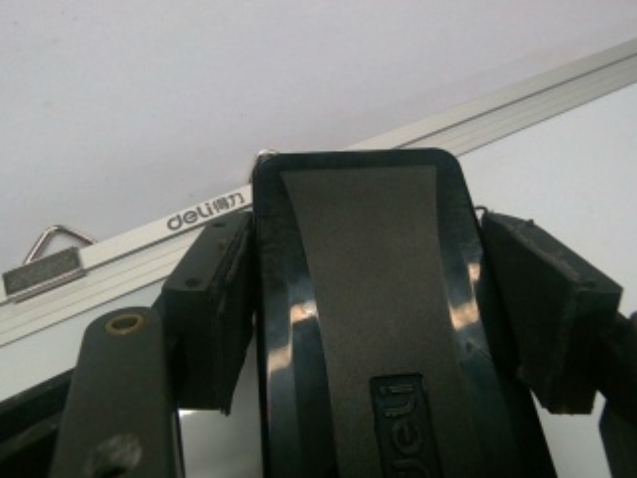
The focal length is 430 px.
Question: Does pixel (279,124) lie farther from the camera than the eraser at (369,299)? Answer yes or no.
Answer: Yes.

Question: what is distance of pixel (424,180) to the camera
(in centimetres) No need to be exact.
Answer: 10cm.

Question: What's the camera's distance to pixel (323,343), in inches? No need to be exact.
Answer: 3in.

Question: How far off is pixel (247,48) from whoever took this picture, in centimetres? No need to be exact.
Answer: 17cm.

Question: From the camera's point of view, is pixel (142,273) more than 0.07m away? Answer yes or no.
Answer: Yes.

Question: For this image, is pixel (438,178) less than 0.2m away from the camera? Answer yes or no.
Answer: Yes.

